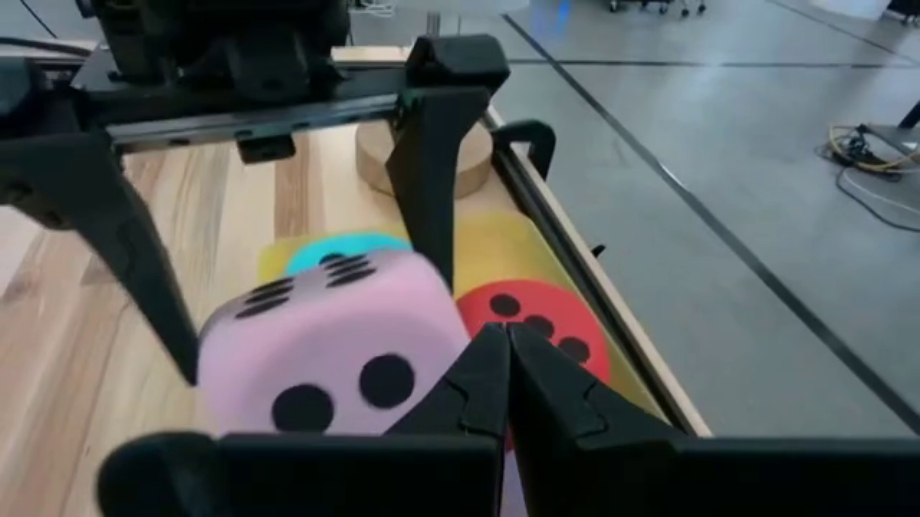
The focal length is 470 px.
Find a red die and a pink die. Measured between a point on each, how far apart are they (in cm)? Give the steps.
Red die: at (532, 302), depth ~ 26.2 cm
Pink die: at (331, 346), depth ~ 13.4 cm
Offset across the image ~ 7.7 cm
Depth offset = 26.2 - 13.4 = 12.8 cm
Total distance = sqrt(offset across the image**2 + depth offset**2) = sqrt(7.7**2 + 12.8**2) = 14.9 cm
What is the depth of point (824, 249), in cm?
194.6
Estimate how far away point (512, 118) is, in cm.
242.7
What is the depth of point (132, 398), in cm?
27.7
